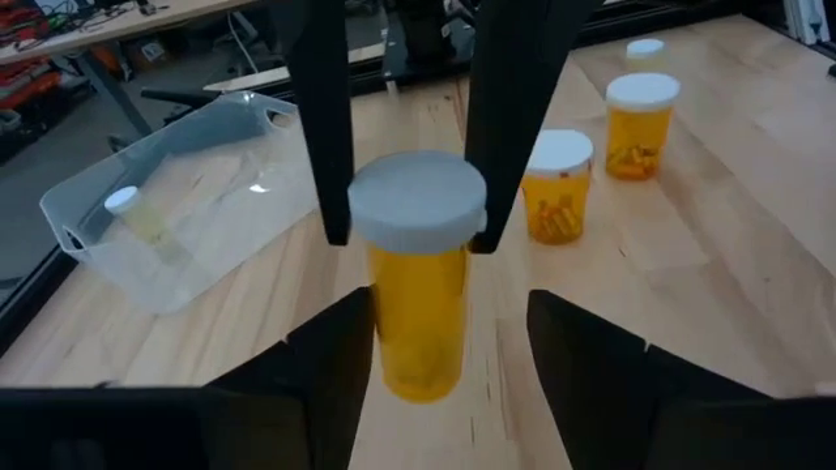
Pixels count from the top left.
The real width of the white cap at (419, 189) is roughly 26 mm.
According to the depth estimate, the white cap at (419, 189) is 82 mm from the camera.
